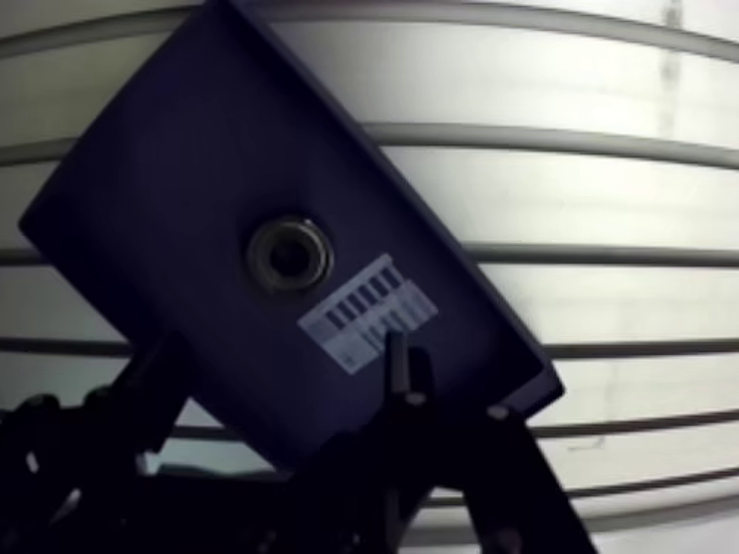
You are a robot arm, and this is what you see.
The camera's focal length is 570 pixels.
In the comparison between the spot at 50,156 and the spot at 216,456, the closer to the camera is the spot at 50,156.
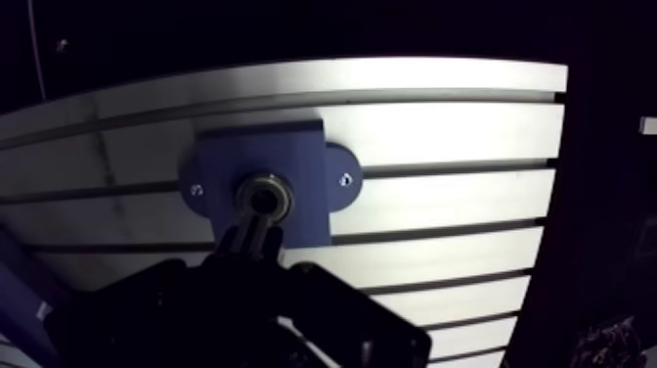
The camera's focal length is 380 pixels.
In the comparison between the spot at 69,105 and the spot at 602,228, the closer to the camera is the spot at 69,105.
